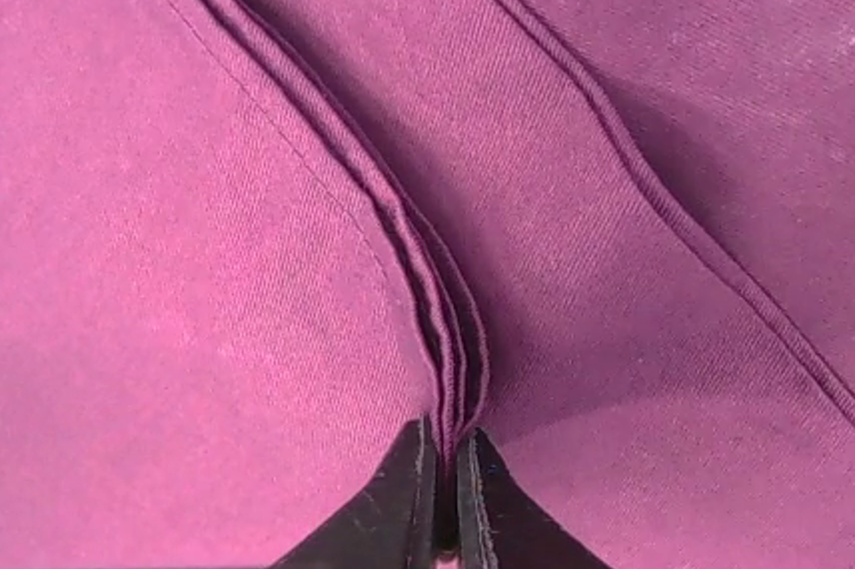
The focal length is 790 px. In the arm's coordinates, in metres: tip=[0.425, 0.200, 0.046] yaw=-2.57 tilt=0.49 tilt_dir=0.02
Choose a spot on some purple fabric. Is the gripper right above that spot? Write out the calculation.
Purple fabric: at (660, 168)
Where the gripper would land: (475, 399)
Gap right in the picture ≈ 0.025 m
Gap up in the picture ≈ 0.047 m
Picture right, in the arm's axes = (cos(yaw), sin(yaw)) = (cos(-2.57), sin(-2.57)) = (-0.841, -0.541)
Picture up, in the arm's axes = (-sin(yaw), cos(yaw)) = (0.541, -0.841)
Move = gap right × picture right + gap up × picture up = 0.025 × (-0.841, -0.541) + 0.047 × (0.541, -0.841) = (0.004, -0.053) m
Goal = tip + move = (0.425, 0.200) + (0.004, -0.053) = (0.429, 0.147) m
Length of the move = √(0.004² + (-0.053)²) = 0.053 m
Lined up (within 0.02 m)? 0.053 ≥ 0.02, so no
